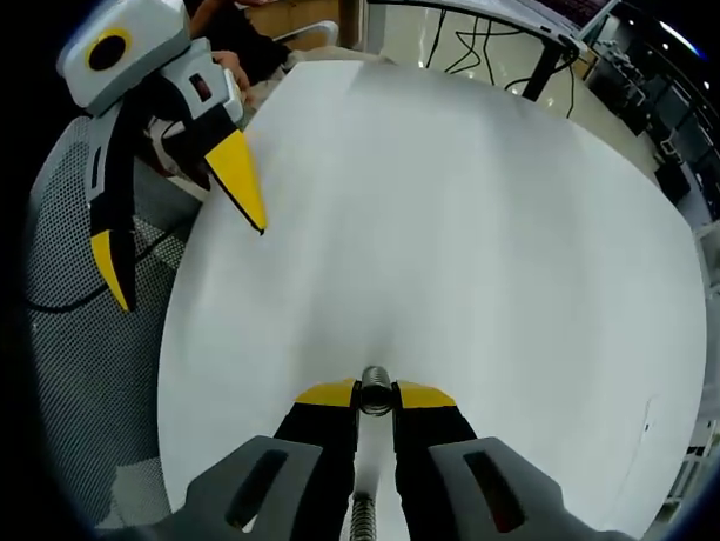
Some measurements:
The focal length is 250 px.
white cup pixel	No white cup in view
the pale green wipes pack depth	Not found
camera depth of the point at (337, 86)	254 millimeters
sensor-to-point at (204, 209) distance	199 millimeters
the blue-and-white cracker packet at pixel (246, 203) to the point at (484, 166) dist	Can't see any blue-and-white cracker packet
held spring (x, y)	(374, 389)
